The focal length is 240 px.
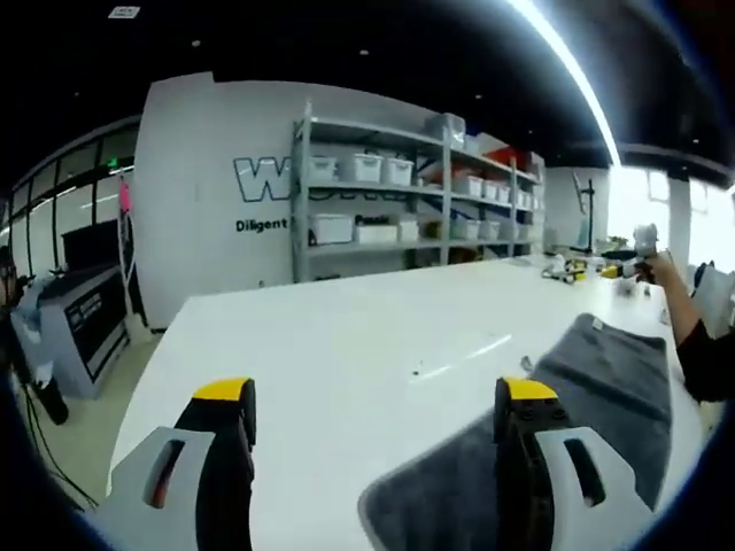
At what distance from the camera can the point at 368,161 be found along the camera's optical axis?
6.301ft

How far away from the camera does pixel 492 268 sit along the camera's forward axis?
3.774 ft

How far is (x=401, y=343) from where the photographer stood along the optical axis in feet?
1.524

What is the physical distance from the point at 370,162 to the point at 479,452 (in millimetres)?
2090

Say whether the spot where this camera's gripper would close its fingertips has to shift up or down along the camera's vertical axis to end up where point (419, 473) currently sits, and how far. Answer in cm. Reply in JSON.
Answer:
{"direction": "down", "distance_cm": 15.2}

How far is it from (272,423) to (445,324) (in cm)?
42.7

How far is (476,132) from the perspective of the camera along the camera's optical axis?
10.921 feet

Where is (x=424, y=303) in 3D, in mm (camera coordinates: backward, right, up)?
(-676, 149, -81)

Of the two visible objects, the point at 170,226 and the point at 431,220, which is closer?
the point at 170,226

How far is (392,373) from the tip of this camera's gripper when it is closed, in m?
0.270

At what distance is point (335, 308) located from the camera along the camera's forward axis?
2.105 ft

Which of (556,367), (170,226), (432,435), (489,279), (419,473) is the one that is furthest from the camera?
(170,226)

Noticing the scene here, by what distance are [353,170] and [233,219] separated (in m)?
1.243

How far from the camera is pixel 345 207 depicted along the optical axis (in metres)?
2.619

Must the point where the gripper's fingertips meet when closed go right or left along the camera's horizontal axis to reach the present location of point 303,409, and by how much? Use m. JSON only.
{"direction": "left", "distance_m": 0.088}

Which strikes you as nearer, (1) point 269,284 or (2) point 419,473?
(2) point 419,473

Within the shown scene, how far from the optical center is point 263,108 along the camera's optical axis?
75.01 inches

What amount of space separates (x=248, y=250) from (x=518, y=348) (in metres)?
2.375

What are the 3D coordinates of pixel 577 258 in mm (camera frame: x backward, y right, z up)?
(-1280, 1468, 113)

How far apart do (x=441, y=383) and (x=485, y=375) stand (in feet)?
0.260

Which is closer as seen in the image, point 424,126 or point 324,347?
point 324,347

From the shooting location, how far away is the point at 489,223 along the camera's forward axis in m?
3.146

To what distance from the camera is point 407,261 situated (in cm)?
314.4

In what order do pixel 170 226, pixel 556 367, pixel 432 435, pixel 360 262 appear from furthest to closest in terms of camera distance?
pixel 360 262
pixel 170 226
pixel 556 367
pixel 432 435

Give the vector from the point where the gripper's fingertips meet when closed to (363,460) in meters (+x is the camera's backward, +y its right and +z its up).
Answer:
(-0.083, -0.006, -0.150)

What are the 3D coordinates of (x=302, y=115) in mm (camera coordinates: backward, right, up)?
(-2130, -737, 1703)

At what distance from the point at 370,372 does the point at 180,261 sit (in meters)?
2.351
